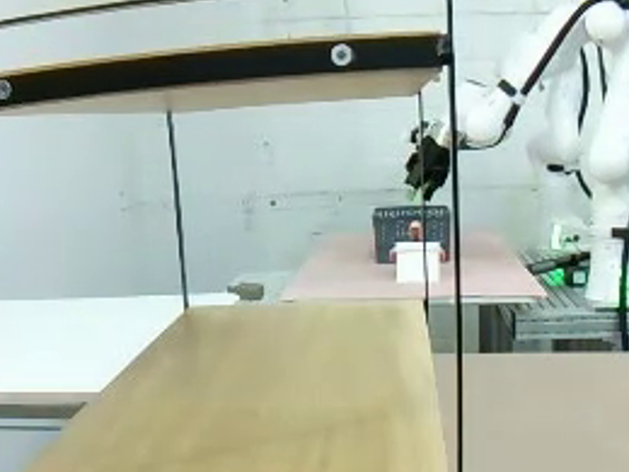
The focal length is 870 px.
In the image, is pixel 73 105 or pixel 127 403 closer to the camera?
pixel 73 105

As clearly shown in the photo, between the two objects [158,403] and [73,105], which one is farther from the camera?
[158,403]

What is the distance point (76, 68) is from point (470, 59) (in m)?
3.325

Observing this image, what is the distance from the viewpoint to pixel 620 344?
6.305ft

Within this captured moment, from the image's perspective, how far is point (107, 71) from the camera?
0.321 meters

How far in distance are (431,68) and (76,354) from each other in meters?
1.014

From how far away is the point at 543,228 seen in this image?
9.548 feet

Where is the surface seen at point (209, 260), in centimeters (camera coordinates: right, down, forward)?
(-44.1, 9.7, 366.3)

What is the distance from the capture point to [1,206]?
2.353m

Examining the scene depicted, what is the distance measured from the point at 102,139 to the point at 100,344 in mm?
2125

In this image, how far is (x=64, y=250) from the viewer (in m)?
2.818

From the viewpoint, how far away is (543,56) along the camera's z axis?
6.468 ft

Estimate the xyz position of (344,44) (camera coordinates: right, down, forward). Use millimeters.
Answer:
(11, -68, 305)

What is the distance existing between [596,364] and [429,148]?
122.7 cm

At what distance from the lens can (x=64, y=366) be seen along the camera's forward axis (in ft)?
3.799

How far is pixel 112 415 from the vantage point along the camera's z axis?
450 mm

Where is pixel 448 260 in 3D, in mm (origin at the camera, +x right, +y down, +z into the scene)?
(329, 53, 2124)

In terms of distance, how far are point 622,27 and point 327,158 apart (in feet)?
6.111

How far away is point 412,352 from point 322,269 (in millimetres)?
1684

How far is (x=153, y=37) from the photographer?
11.430 ft
